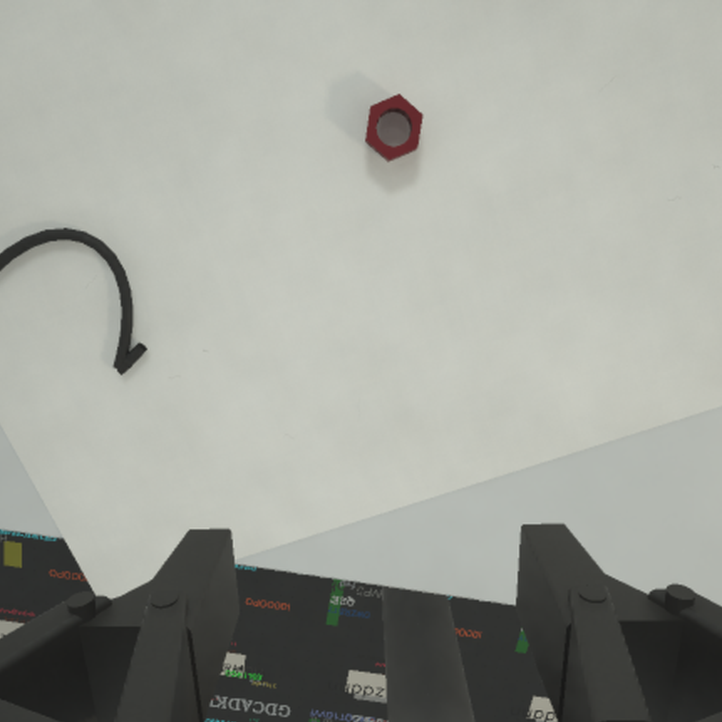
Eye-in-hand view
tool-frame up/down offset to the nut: 10.8 cm up
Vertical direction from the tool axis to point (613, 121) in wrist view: up
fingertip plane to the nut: 12.0 cm
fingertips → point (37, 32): 22.6 cm
